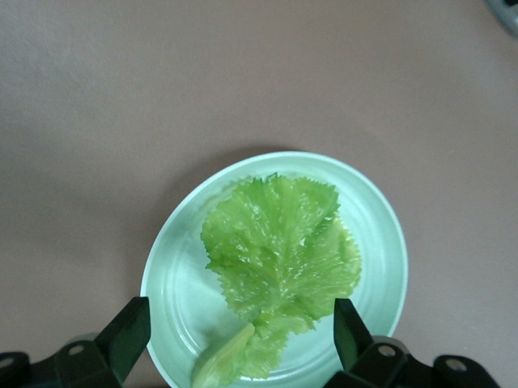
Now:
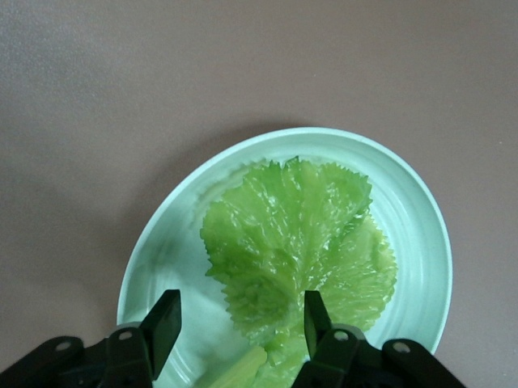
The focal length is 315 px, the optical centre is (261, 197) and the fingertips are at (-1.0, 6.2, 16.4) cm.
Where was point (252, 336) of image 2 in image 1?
[241, 313]
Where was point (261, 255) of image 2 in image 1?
[249, 251]
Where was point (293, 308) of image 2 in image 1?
[275, 292]
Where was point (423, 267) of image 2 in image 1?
[384, 257]
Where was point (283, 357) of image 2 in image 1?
[270, 333]
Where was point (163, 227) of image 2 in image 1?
[172, 233]
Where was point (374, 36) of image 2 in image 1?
[338, 71]
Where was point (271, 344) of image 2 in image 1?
[258, 321]
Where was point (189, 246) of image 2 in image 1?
[193, 247]
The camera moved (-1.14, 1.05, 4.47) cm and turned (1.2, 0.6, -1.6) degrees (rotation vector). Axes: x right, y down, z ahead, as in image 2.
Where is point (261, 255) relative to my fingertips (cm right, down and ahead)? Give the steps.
In image 1: (249, 251)
Lens distortion: small
Corrected for the turn = (249, 251) rotated by (-1.2, -0.6, 1.6) degrees = (244, 257)
Disparity in x = 244 - 261 = -17 px
Pixels from centre = 244 - 261 = -17 px
Depth = (focal length * move right - pixels from centre * move ahead) / disparity = (315 * (-1.14) - (-17) * 4.47) / (-17) = (-359.1 - (-75.99)) / (-17) = -283.11 / (-17) = 16.7 cm
Right of the camera = (x - centre x) * depth / focal length = (261 - 261) * 16.7 / 315 = 0.0 cm
Down from the camera = (y - centre y) * depth / focal length = (255 - 197) * 16.7 / 315 = 3.1 cm
Offset = (right, down, depth) - fingertips = (0.0, 3.1, 16.7) - (-1.0, 6.2, 16.4) = (1.0, -3.1, 0.3) cm
Between the fingers? no
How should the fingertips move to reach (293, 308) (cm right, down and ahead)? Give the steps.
In image 1: (275, 292)
Lens distortion: small
Corrected for the turn = (275, 292) rotated by (-1.2, -0.6, 1.6) degrees = (269, 300)
Disparity in x = 269 - 293 = -24 px
Pixels from centre = 269 - 261 = 8 px
Depth = (focal length * move right - pixels from centre * move ahead) / disparity = (315 * (-1.14) - 8 * 4.47) / (-24) = (-359.1 - 35.76) / (-24) = -394.86 / (-24) = 16.5 cm
Right of the camera = (x - centre x) * depth / focal length = (293 - 261) * 16.5 / 315 = 1.7 cm
Down from the camera = (y - centre y) * depth / focal length = (308 - 197) * 16.5 / 315 = 5.8 cm
Offset = (right, down, depth) - fingertips = (1.7, 5.8, 16.5) - (-1.0, 6.2, 16.4) = (2.7, -0.4, 0.1) cm
Between the fingers? maybe
